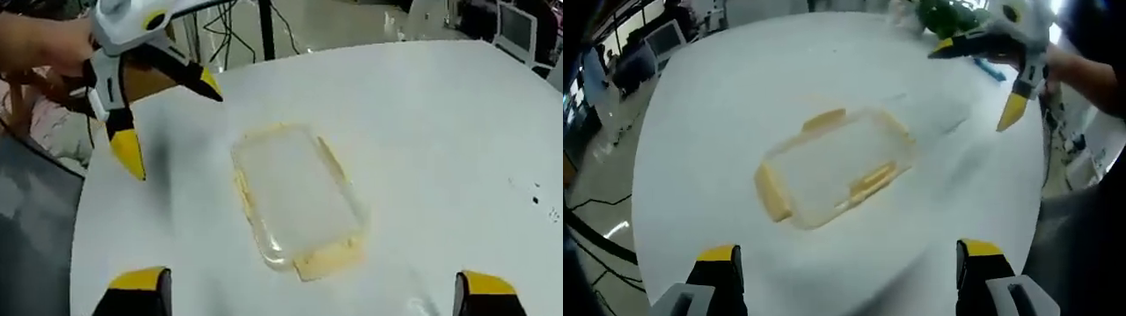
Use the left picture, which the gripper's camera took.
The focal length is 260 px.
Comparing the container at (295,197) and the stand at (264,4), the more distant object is the stand.
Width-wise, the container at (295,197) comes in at 12 cm.
